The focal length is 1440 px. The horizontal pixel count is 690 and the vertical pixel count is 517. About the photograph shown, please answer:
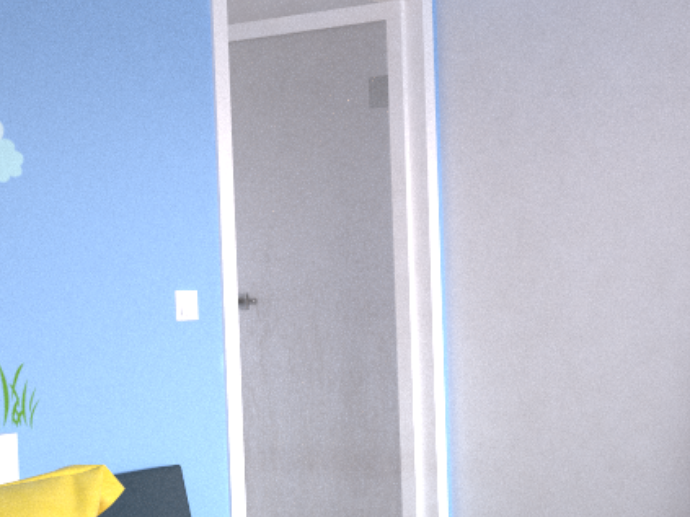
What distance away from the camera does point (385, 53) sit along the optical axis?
490 centimetres

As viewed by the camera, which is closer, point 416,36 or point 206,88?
point 206,88

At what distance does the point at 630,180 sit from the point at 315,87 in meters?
1.21

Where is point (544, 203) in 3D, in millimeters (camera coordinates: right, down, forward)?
(640, -179, 4633)

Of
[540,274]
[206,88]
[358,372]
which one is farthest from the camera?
[358,372]

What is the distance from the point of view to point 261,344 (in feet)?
17.0

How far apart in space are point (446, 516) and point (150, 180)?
5.42 ft

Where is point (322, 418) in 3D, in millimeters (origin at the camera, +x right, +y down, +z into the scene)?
(-78, 557, 5043)

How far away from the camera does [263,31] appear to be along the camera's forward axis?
204 inches

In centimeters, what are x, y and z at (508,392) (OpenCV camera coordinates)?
(54, 44, 472)

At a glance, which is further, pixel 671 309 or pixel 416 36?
pixel 416 36

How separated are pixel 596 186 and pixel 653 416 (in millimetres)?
745

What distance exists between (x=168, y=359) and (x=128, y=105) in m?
0.67

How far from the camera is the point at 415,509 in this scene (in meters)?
4.80

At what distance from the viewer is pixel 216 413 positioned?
4009mm

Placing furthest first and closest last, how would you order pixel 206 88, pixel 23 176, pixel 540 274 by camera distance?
pixel 540 274, pixel 206 88, pixel 23 176

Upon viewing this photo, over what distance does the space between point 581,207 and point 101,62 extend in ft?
5.23

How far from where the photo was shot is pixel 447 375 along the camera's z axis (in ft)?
16.0

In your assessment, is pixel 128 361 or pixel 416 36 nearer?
pixel 128 361

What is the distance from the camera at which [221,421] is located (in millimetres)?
4023

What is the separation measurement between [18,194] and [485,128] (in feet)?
5.78

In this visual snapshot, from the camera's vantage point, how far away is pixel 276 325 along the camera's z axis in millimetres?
5157

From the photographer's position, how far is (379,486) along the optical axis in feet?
16.1
